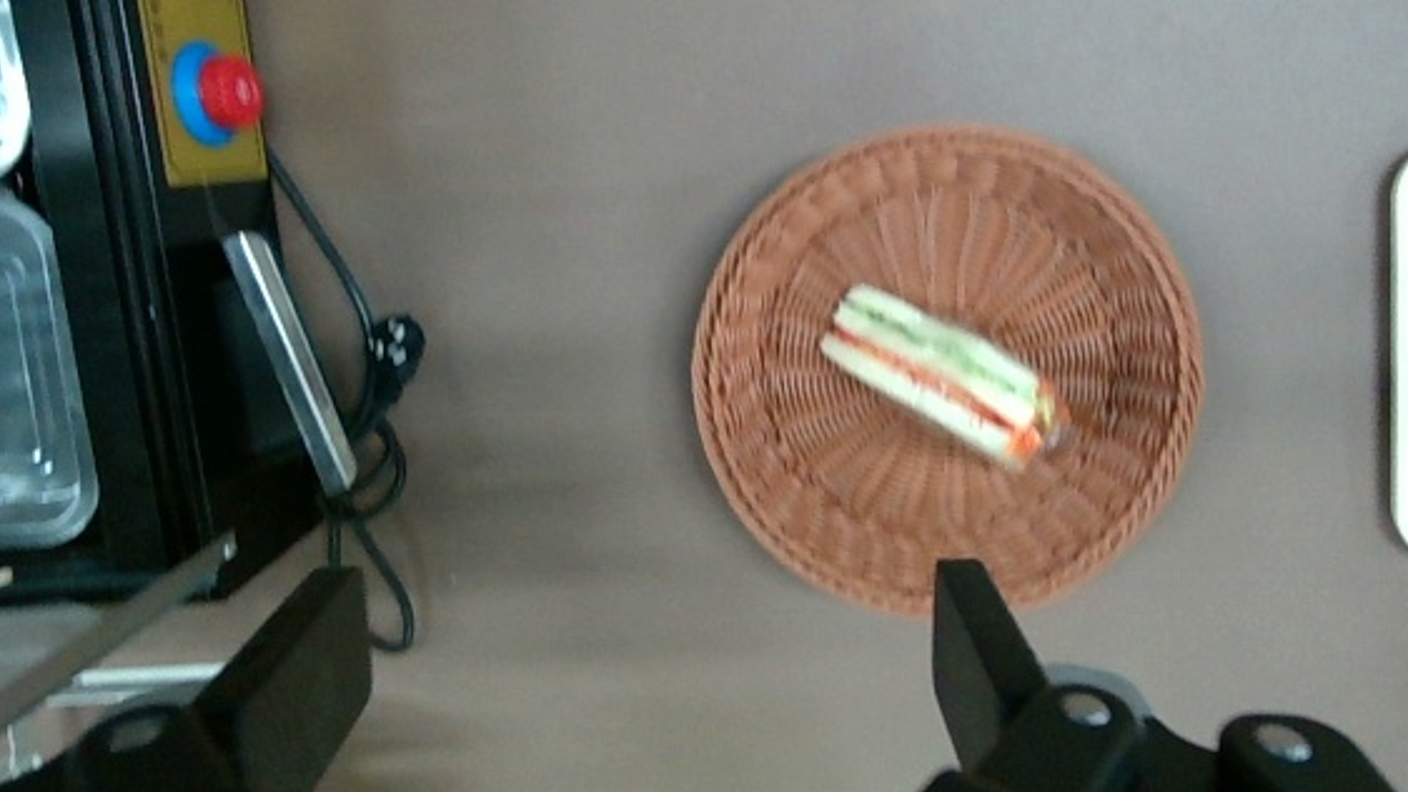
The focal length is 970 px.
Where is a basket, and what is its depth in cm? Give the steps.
Pixel: (787, 447)
Edges: (692, 387), (1201, 350)
Size in pixels = √((1201 - 692)² + (387 - 350)²) = 510 px
Physical size ≈ 29.6 cm
Depth = focal length × physical size / size in pixels = 970 × 29.6 / 510 = 56.3 cm
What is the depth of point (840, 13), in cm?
59.1
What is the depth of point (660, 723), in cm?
65.8
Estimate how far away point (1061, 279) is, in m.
0.59
